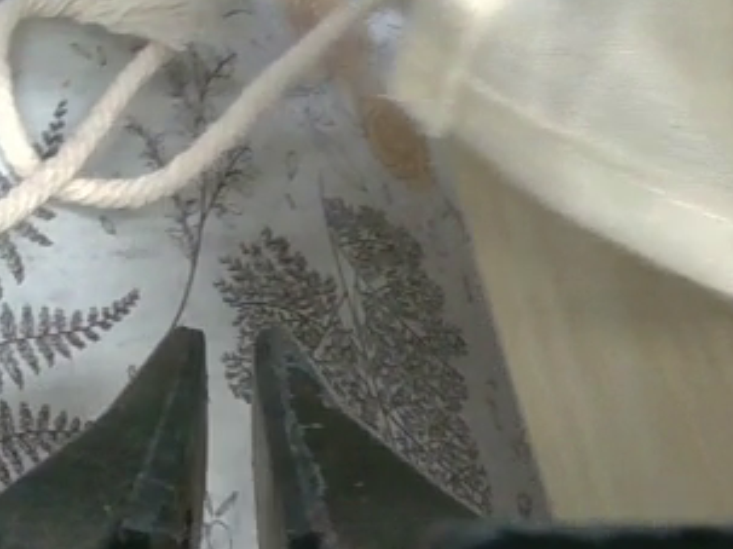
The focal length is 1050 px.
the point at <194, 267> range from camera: 22.3 centimeters
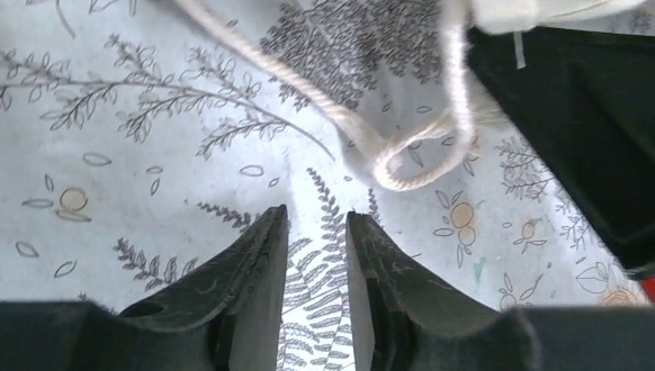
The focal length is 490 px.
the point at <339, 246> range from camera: 19.1 centimeters
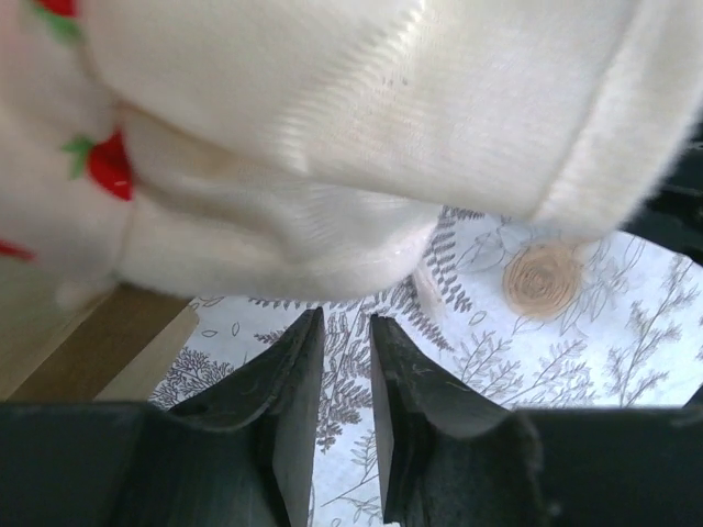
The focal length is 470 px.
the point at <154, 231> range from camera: 8.0 centimeters
